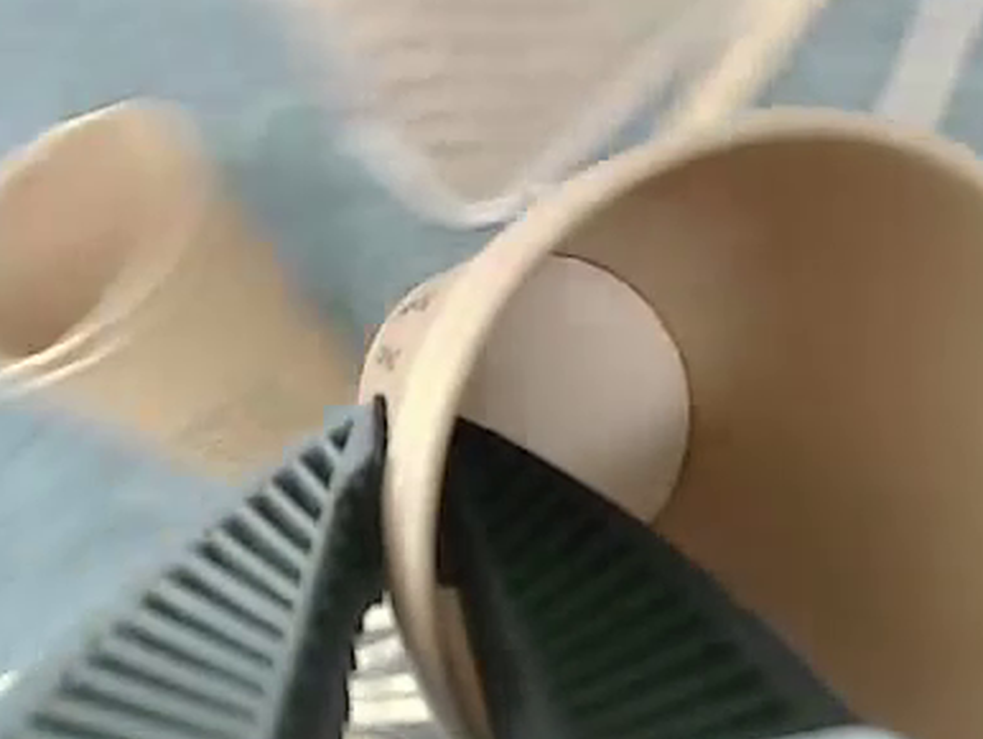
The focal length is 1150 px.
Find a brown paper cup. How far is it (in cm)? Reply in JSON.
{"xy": [92, 243], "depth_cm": 30.0}
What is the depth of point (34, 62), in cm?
44.1
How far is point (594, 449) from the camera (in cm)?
18.5
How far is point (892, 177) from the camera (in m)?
0.123
